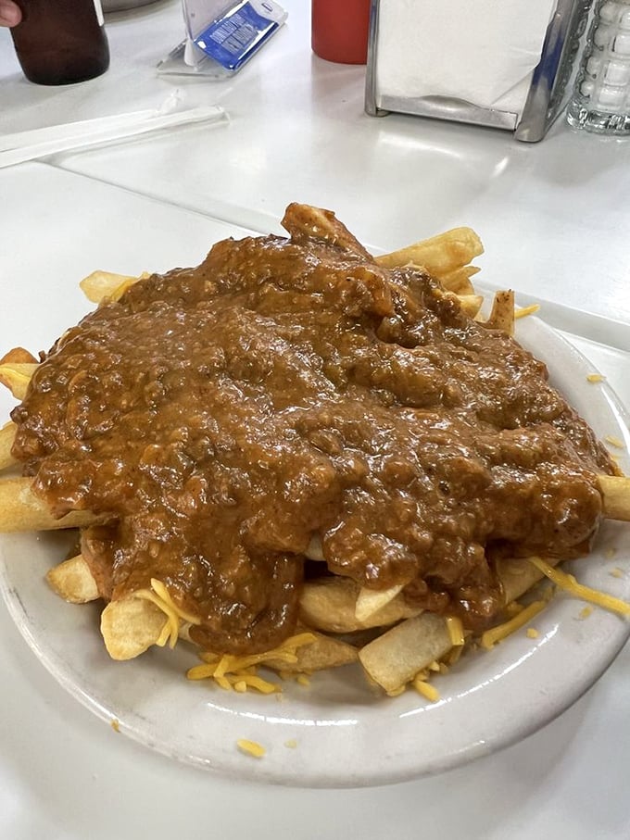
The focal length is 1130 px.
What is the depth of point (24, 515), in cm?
33.1
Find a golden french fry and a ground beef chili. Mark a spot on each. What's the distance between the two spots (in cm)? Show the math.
Golden french fry: at (342, 607), depth ≈ 32.1 cm
Ground beef chili: at (304, 436), depth ≈ 33.1 cm
Gap in the image plane ≈ 4.9 cm
Depth gap = 33.1 - 32.1 = 1.0 cm
Total distance = sqrt(gap in the image plane^2 + depth gap^2) = sqrt(4.9^2 + 1.0^2) = 5.0 cm
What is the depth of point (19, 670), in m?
0.350
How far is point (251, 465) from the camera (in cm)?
32.5
